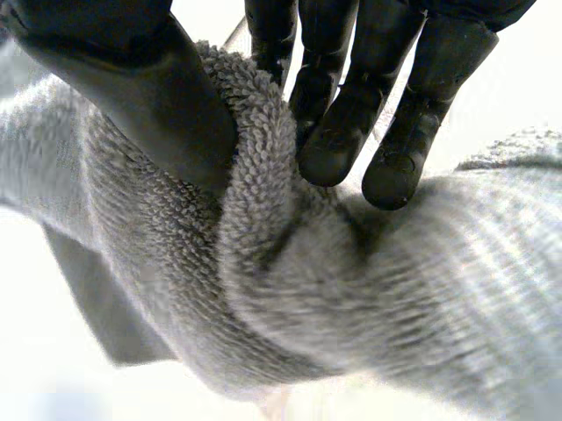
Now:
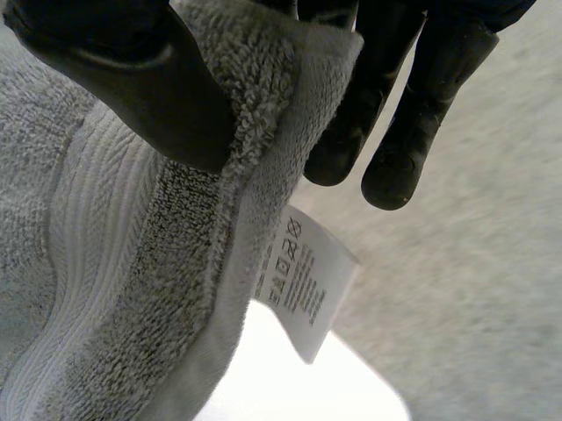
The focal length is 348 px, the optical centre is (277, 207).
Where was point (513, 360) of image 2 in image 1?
out of view
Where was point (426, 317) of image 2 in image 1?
out of view
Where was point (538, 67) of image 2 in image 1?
out of view
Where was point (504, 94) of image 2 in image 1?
out of view
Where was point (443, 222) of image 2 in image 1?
out of view
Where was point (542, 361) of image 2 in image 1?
out of view
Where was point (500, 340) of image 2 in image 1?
out of view
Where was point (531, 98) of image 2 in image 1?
out of view
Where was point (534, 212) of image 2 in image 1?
out of view
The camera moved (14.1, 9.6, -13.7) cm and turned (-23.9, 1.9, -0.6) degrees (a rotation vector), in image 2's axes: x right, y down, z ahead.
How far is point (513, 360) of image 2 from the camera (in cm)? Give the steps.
In image 1: out of view, so can't triangulate
Depth by eye ≈ 60.0 cm
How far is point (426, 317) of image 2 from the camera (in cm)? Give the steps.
In image 1: out of view, so can't triangulate
Depth by eye ≈ 64.5 cm
